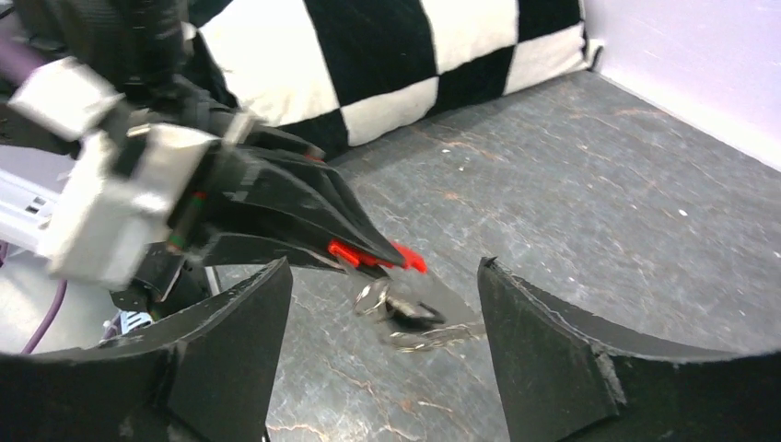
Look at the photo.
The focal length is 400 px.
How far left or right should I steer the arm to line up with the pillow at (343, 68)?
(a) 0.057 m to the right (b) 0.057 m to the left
b

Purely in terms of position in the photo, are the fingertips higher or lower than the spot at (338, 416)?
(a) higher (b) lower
a

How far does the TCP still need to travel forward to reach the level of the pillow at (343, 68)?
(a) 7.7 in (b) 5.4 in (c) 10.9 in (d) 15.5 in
d

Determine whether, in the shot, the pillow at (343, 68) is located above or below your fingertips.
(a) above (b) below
a

